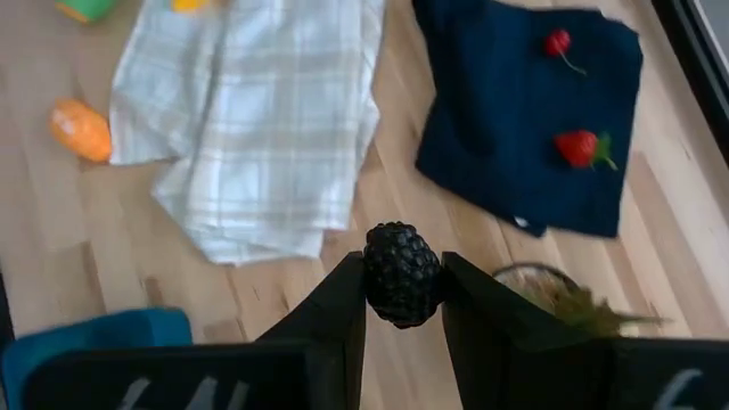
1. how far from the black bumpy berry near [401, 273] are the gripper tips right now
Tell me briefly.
1.6 cm.
